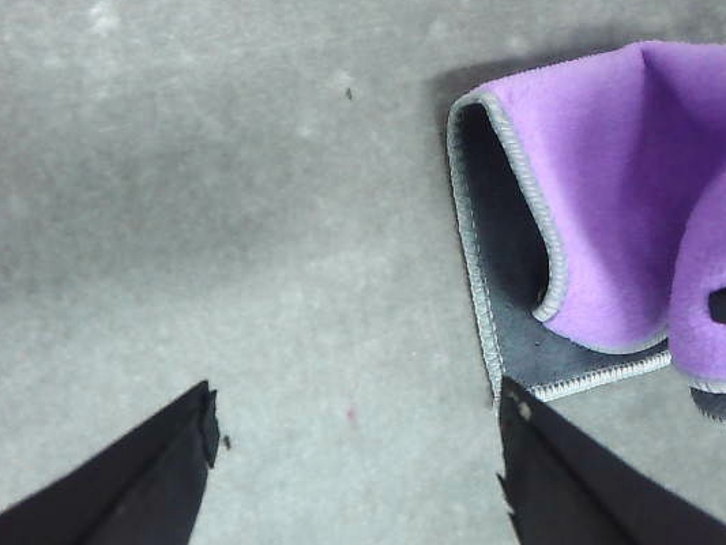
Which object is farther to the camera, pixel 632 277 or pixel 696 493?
pixel 696 493

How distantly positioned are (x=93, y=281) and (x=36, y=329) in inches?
0.83

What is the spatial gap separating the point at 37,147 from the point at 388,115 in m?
0.115

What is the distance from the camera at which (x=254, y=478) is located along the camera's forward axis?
213 millimetres

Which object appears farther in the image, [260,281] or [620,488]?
[260,281]

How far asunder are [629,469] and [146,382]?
5.96 inches

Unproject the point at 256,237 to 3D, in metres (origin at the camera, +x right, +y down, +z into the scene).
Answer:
(-0.036, -0.012, 0.208)

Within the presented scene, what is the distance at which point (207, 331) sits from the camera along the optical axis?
20.5 cm

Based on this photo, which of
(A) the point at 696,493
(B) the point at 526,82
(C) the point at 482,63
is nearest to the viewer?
(B) the point at 526,82

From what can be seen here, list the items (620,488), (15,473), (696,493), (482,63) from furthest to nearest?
1. (696,493)
2. (482,63)
3. (15,473)
4. (620,488)

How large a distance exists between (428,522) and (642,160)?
155mm

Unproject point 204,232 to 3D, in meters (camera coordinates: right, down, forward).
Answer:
(-0.052, -0.013, 0.202)

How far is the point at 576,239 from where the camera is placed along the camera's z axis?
21.3 centimetres

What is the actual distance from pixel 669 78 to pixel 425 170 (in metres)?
0.091

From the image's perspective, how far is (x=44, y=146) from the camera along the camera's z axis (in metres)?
0.184

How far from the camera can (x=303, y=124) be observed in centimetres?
21.2

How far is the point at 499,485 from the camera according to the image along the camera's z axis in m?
0.248

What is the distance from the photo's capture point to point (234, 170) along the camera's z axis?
0.205 meters

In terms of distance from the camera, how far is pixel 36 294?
0.610 feet

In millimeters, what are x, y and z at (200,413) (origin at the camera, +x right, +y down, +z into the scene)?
(-29, 25, 110)

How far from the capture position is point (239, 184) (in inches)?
8.09

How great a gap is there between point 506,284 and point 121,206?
142mm
